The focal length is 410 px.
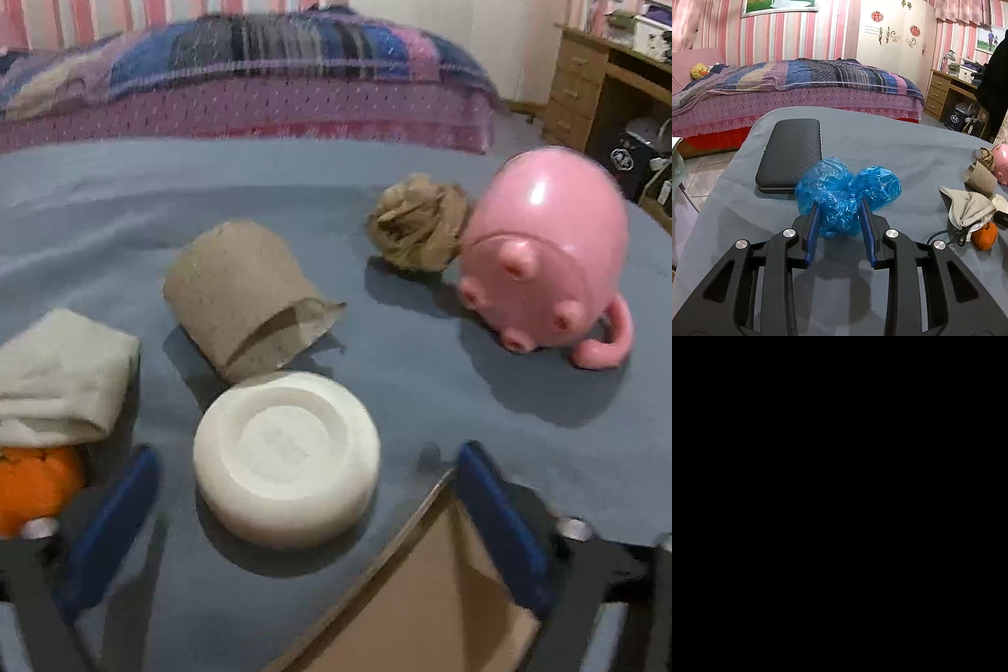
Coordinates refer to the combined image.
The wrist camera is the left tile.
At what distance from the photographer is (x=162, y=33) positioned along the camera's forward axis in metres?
1.037

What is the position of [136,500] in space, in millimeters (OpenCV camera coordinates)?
(-49, 42, 88)

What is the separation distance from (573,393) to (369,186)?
0.160 metres

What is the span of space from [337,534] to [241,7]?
9.835ft

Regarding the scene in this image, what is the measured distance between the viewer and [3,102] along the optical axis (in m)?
0.666

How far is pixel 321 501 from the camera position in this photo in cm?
10.8

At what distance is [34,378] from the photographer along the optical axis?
11.7 centimetres

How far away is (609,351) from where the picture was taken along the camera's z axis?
0.157 metres

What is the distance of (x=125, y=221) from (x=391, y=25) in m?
1.253

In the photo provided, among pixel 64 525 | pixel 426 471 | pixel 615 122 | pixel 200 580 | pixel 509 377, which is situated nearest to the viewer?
pixel 64 525

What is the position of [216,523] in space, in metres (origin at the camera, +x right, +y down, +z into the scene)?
(-0.037, 0.060, 0.115)

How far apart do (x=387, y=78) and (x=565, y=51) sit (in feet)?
5.107

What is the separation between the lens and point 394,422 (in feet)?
0.471

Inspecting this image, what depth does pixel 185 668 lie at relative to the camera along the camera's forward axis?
0.268 feet

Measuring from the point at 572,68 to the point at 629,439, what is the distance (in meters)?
2.299

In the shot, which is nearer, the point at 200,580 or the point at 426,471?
the point at 200,580

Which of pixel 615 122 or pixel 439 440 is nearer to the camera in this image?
pixel 439 440

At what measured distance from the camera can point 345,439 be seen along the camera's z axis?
120 mm

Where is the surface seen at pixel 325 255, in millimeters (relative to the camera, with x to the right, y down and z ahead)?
(-5, -40, 201)

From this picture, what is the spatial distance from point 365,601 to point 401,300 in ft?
0.420

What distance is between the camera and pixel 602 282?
13.8 centimetres

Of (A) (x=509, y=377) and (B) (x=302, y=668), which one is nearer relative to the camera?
(B) (x=302, y=668)

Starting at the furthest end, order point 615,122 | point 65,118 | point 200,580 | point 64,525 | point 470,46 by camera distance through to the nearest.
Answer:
point 470,46 > point 615,122 > point 65,118 > point 200,580 > point 64,525
